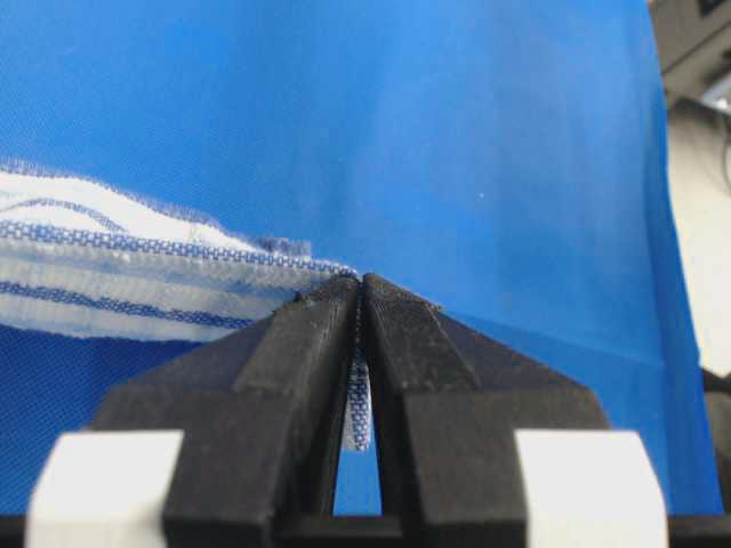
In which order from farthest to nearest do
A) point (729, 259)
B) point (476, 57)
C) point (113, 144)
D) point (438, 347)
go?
point (729, 259) → point (476, 57) → point (113, 144) → point (438, 347)

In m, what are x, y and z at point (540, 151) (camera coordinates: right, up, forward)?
(0.095, 0.060, 0.368)

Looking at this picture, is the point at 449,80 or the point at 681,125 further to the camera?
the point at 681,125

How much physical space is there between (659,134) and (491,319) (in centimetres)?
17.2

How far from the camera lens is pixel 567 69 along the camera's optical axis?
0.399m

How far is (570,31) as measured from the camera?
41.0 centimetres

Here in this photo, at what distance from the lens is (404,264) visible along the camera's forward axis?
305mm

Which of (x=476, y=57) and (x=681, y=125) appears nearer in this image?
(x=476, y=57)

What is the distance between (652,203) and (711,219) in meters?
1.036

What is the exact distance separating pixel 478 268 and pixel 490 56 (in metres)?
0.125

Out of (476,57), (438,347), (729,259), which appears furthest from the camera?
(729,259)

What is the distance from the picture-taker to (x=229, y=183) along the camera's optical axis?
287mm

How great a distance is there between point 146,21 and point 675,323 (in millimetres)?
273

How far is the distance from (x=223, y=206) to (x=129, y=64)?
0.066 meters

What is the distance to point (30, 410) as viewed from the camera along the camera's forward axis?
0.719 feet

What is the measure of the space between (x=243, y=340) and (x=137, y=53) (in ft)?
0.709

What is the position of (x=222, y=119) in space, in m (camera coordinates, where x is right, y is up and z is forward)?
(-0.053, 0.061, 0.294)

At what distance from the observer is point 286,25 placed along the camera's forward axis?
32.3 cm

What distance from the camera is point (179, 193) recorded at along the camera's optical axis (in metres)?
0.275

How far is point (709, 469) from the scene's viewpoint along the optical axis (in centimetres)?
31.2

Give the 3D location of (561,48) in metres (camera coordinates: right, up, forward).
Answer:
(0.116, 0.123, 0.403)

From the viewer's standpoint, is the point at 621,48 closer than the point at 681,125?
Yes

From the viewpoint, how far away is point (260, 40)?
31.4cm
